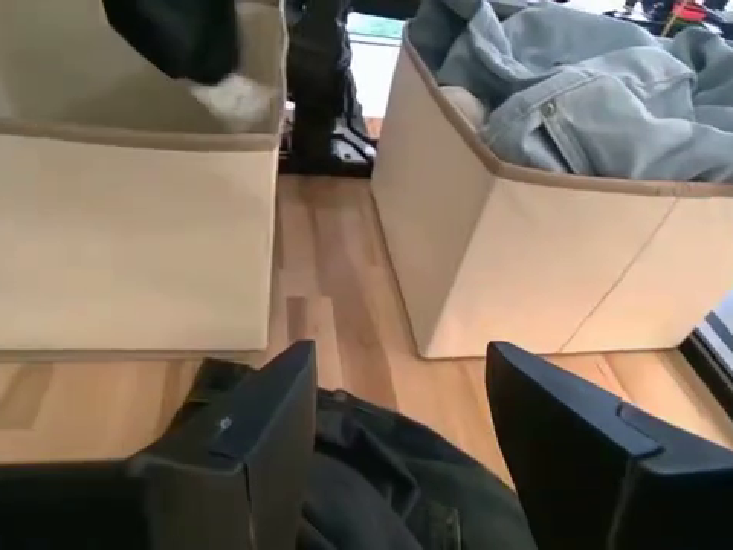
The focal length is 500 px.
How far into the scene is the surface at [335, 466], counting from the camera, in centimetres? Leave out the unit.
28.7
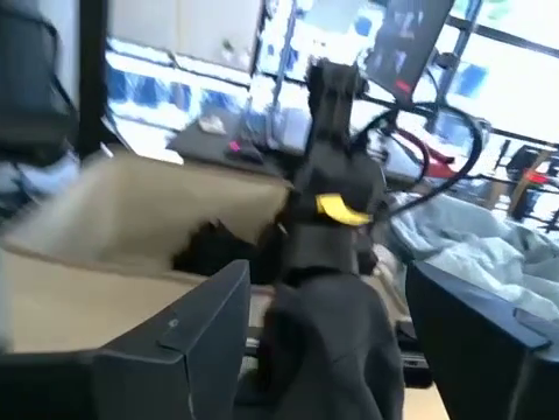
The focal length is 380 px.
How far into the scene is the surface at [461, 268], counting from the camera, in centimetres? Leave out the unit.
42.6
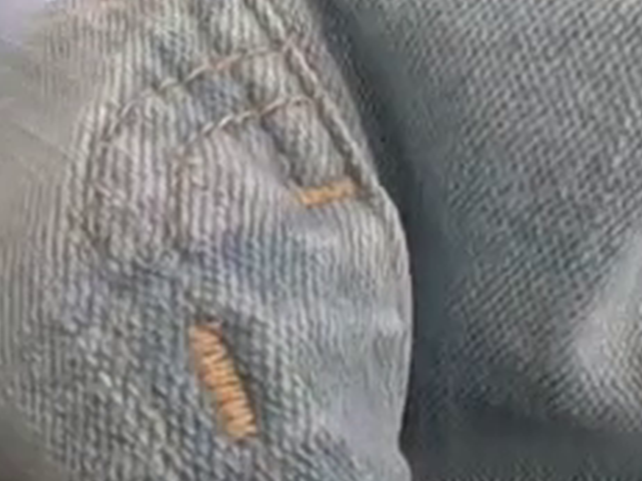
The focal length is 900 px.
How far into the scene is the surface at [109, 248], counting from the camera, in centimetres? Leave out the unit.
8.5
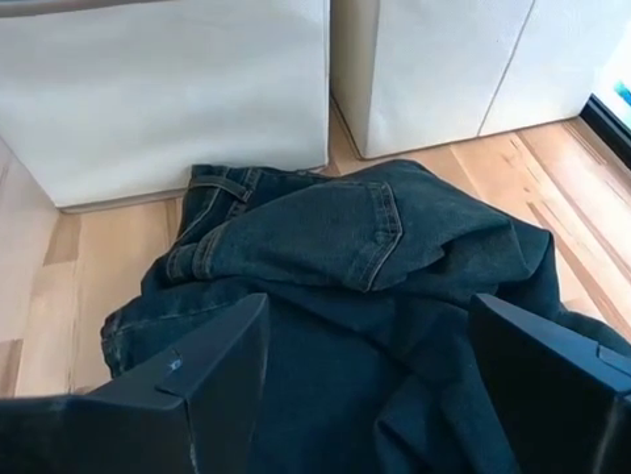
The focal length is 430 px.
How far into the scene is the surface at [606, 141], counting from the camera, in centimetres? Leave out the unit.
48.6
